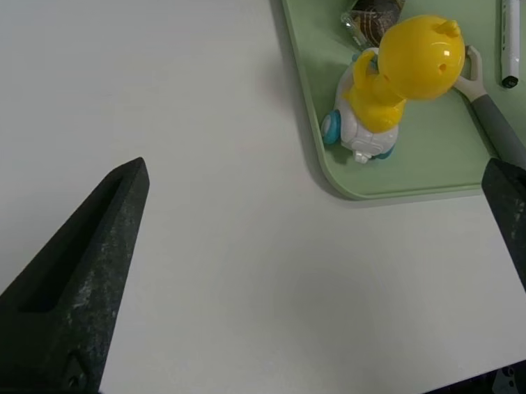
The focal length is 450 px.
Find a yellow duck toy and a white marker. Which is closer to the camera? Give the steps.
Yellow duck toy: at (420, 52), depth ≈ 26.8 cm
White marker: at (513, 64), depth ≈ 45.7 cm
Comparison: 26.8 < 45.7
Answer: yellow duck toy
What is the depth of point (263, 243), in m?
0.31
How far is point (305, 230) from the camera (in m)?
0.33
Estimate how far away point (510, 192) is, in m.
0.11
